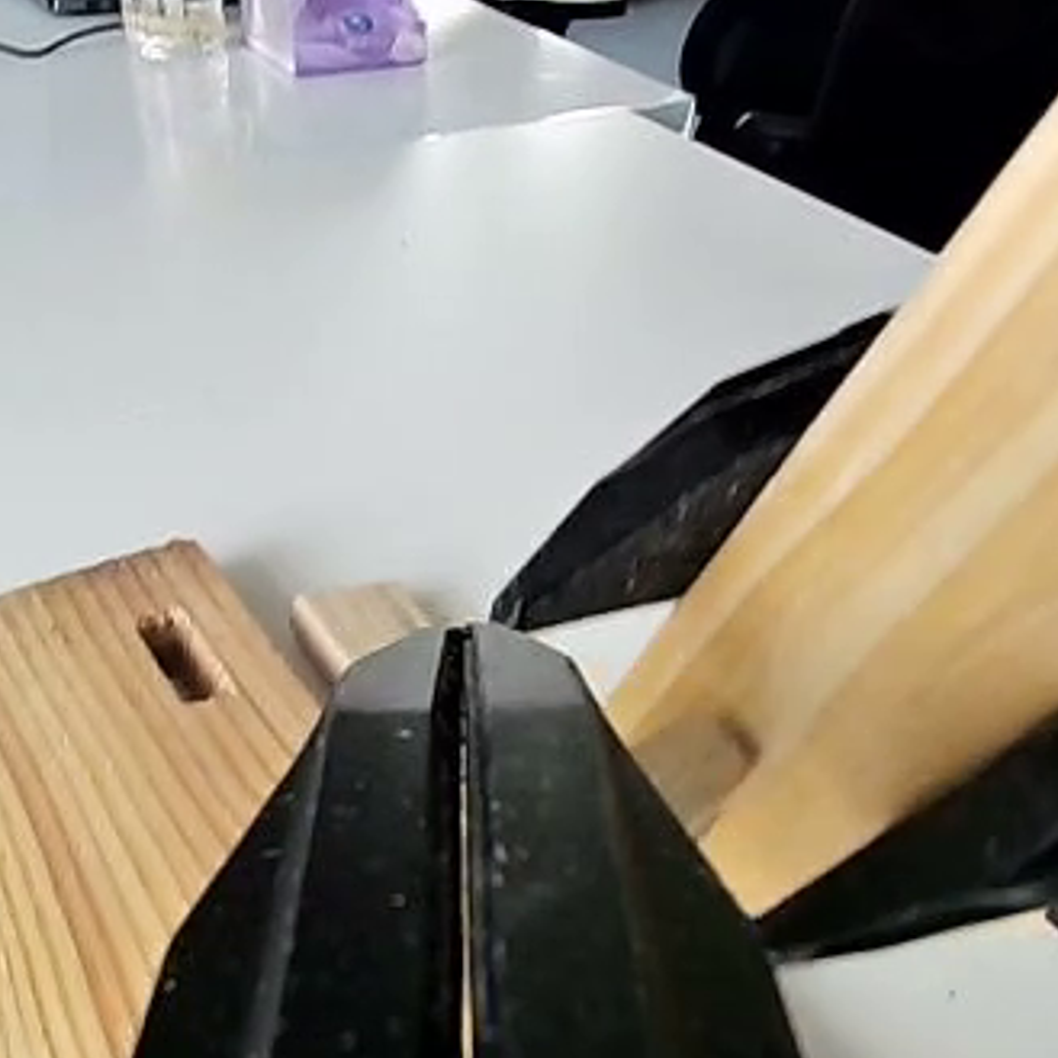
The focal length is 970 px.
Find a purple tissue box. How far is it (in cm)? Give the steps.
Position in the image: (319, 11)
Edges: (246, 14), (416, 14)
Size in pixels = 416 − 246 = 170 px
Physical size ≈ 12.9 cm
Distance from the camera = focal length × physical size / size in pixels = 970 × 12.9 / 170 = 73.6 cm
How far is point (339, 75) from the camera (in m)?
0.738
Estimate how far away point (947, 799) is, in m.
0.110
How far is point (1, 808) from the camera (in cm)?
23.7
